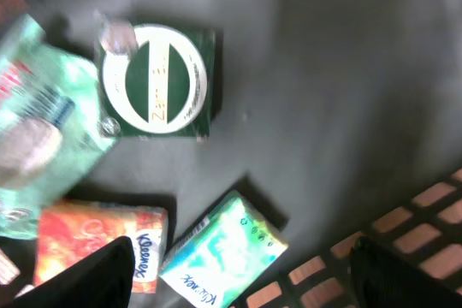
For the packet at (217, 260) to get to the wet-wipe pack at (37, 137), it must be dragged across the image to the left.
In this shot, the vertical image direction of the packet with respect to the wet-wipe pack is down.
